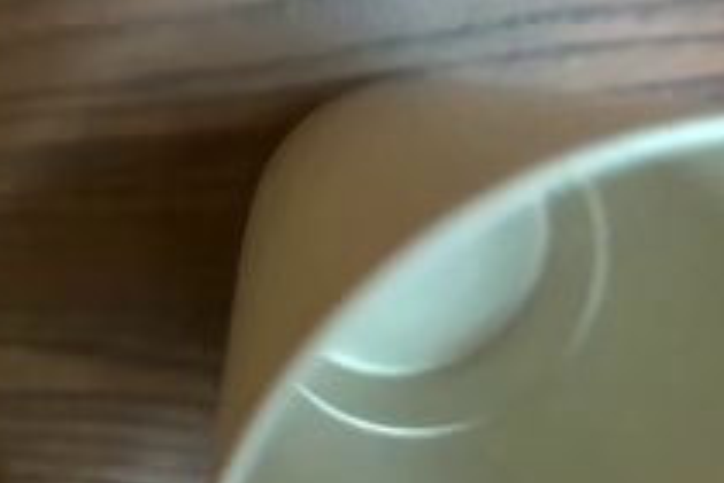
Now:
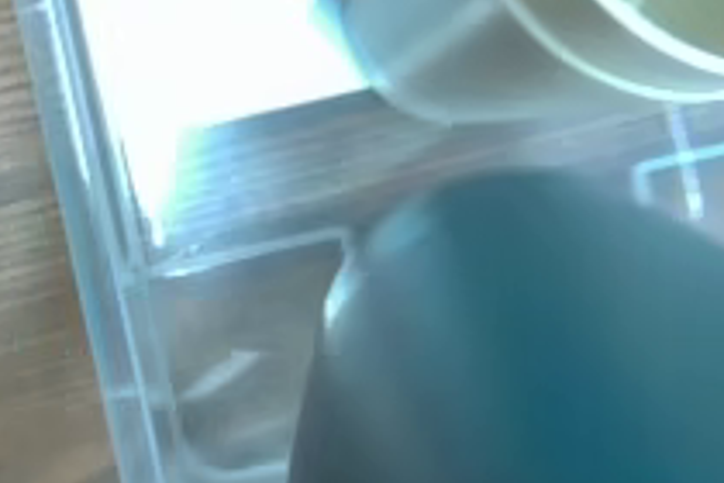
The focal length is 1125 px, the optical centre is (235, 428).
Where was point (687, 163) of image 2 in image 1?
out of view
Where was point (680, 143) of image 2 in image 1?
out of view
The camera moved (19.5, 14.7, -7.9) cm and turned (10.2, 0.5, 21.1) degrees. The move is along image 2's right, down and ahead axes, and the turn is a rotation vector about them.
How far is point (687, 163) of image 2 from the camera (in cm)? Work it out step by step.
In image 1: out of view, so can't triangulate
Depth by eye ~ 38.4 cm
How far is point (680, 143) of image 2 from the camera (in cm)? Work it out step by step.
In image 1: out of view, so can't triangulate
Depth by eye ~ 38.2 cm
